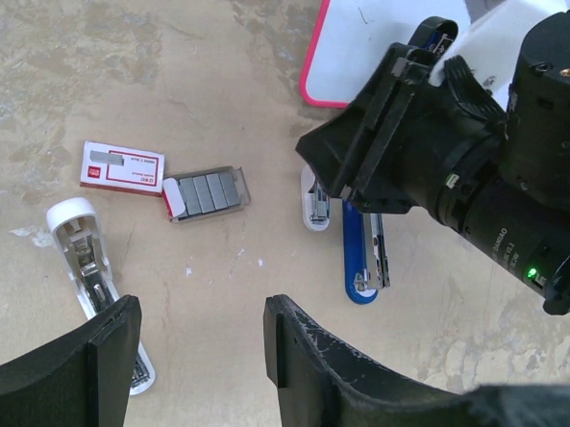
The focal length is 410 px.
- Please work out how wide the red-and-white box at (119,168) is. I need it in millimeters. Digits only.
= 37
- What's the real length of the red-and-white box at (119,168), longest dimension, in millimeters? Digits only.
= 67
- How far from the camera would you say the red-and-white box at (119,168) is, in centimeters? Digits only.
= 35.2
